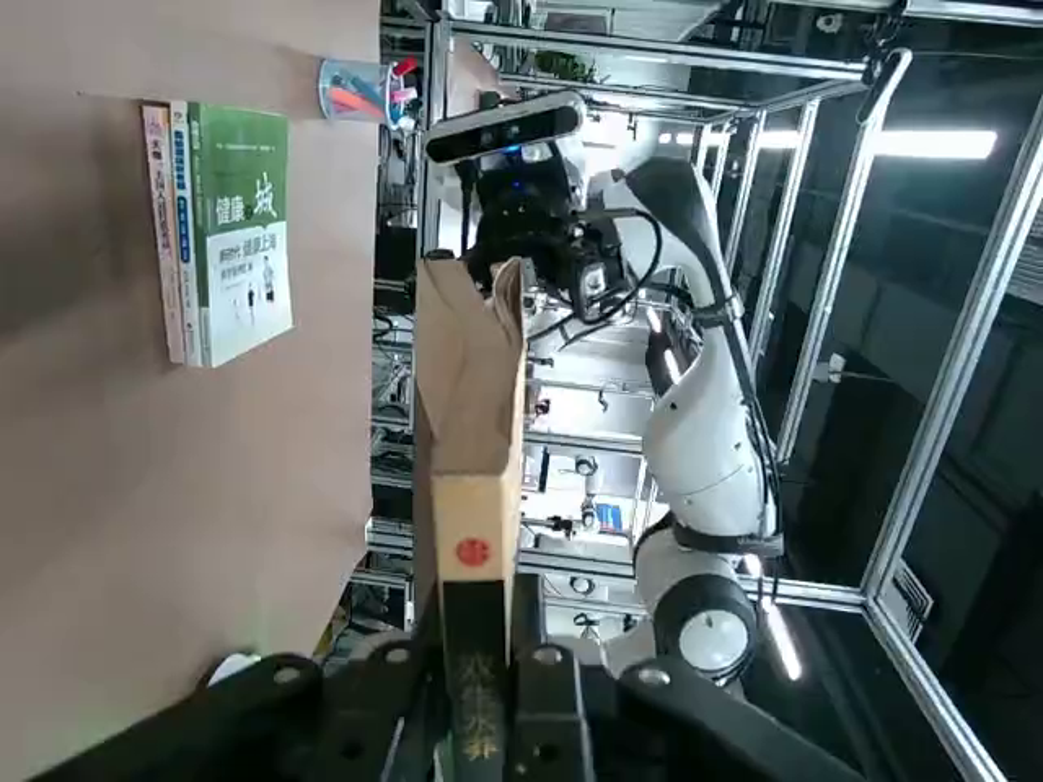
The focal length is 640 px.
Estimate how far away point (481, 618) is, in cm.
10.9
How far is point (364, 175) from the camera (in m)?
1.113
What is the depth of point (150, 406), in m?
0.585
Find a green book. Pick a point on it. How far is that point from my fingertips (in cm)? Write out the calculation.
Where the fingertips would meet: pixel (490, 605), depth ≈ 15.6 cm
Green book: pixel (240, 145), depth ≈ 59.7 cm
Forward = object depth − fingertip depth = 59.7 − 15.6 = 44.1 cm
Right of the fingertips ≈ -26.2 cm
Down from the fingertips ≈ -29.3 cm
Total distance = √(forward² + right² + down²) = √(44.1² + (-26.2)² + (-29.3)²) = 59.1 cm
